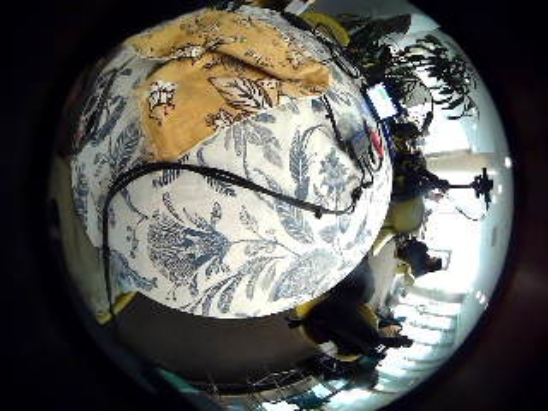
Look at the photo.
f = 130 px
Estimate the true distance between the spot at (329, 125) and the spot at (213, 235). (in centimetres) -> 24.3 cm.
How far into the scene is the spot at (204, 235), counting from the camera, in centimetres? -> 11.3 cm.
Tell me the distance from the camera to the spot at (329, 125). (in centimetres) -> 20.2 cm.
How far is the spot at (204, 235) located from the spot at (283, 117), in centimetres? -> 17.3 cm.
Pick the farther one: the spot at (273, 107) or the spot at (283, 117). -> The spot at (283, 117).
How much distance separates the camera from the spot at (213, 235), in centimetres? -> 11.7 cm.
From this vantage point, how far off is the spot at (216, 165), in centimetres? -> 11.9 cm.
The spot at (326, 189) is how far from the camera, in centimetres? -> 19.1 cm.
